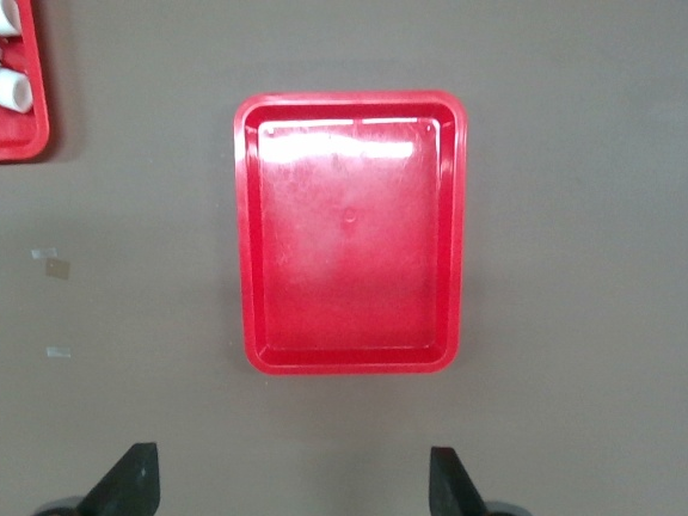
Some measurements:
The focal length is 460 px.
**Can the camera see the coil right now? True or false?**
False.

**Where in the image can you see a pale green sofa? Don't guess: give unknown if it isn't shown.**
unknown

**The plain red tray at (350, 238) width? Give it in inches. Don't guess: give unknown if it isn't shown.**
Around 10.3 inches.

